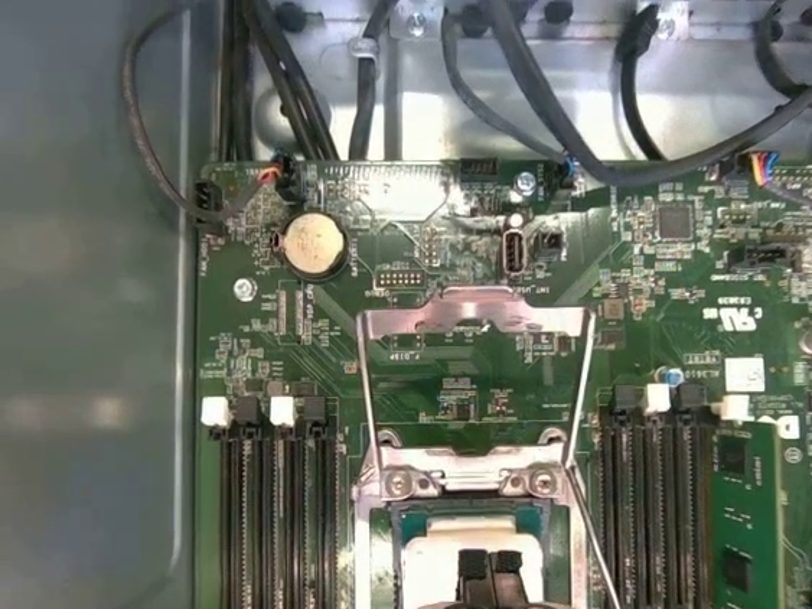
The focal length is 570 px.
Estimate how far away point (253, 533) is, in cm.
18.5
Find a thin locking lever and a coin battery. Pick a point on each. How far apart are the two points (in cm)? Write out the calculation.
Thin locking lever: at (594, 546), depth ≈ 18.7 cm
Coin battery: at (310, 246), depth ≈ 18.6 cm
Difference across the image ≈ 13.5 cm
Depth difference = 18.7 - 18.6 = 0.1 cm
Total distance = sqrt(difference across the image^2 + depth difference^2) = sqrt(13.5^2 + 0.1^2) = 13.5 cm
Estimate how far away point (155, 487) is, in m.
0.17
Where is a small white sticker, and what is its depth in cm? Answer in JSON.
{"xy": [742, 373], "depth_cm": 19.4}
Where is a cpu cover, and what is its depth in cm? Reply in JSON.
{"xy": [476, 308], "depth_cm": 14.4}
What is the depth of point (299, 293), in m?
0.19
